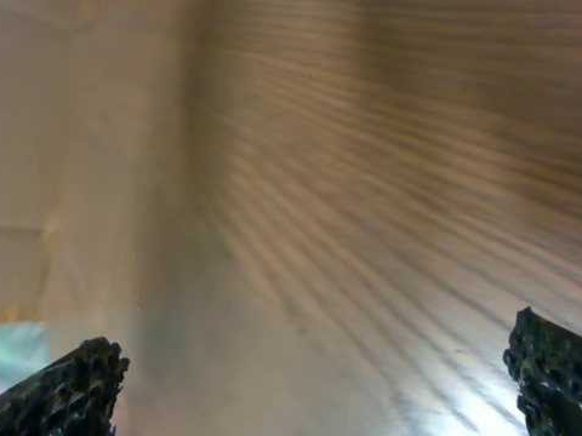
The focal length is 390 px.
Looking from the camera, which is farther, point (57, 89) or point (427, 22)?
point (57, 89)

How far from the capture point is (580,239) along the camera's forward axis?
0.411 feet

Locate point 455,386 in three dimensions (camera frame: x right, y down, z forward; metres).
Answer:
(0.065, 0.066, 0.153)

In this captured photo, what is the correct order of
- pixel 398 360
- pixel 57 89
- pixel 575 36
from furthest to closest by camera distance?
pixel 57 89, pixel 398 360, pixel 575 36

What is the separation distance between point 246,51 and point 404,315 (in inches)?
8.53

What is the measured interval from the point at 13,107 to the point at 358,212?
2.476 ft

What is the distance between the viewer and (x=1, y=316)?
818mm

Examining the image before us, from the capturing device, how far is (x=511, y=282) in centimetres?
14.0

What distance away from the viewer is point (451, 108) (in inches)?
6.39

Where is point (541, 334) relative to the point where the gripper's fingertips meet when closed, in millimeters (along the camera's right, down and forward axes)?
(53, -9, -11)

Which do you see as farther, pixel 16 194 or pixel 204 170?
pixel 16 194

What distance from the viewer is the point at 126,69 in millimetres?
500

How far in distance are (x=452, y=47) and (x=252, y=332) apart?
196 mm

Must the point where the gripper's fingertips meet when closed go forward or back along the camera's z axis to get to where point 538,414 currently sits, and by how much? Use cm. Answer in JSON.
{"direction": "back", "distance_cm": 2.1}

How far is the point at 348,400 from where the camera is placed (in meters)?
0.193

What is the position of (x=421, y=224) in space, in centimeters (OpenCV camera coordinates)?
(5.6, 0.3, 16.9)

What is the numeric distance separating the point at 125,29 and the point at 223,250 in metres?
0.395

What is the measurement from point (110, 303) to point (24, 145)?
44.1 cm

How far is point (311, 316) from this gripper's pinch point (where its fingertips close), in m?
0.123

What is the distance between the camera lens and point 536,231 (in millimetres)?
135

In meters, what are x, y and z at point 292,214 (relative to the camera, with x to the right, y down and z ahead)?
(0.001, -0.002, 0.233)

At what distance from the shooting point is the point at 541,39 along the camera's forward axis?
138mm

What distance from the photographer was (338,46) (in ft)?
0.704

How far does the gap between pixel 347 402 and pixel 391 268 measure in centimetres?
7.1

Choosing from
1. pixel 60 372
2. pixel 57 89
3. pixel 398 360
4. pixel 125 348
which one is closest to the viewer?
pixel 60 372

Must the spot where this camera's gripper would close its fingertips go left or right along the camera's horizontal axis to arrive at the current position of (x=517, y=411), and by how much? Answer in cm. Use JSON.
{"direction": "right", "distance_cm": 4.6}

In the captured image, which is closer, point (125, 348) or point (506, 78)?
point (506, 78)
